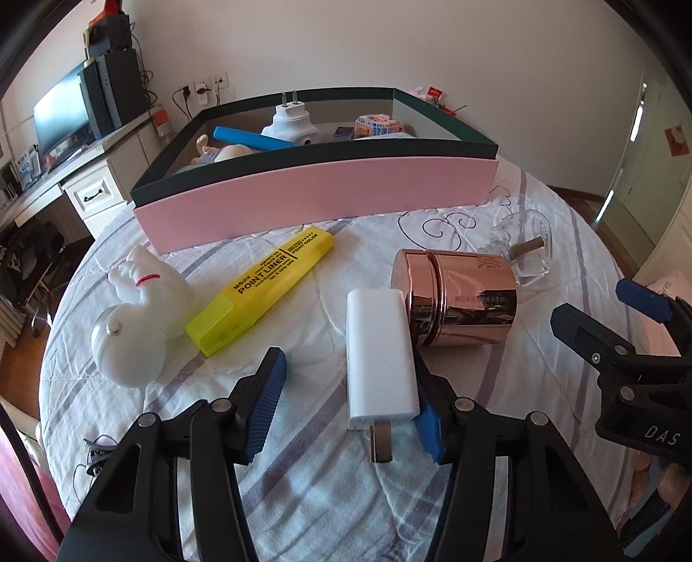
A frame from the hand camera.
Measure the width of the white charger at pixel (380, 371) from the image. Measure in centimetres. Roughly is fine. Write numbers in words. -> Two centimetres
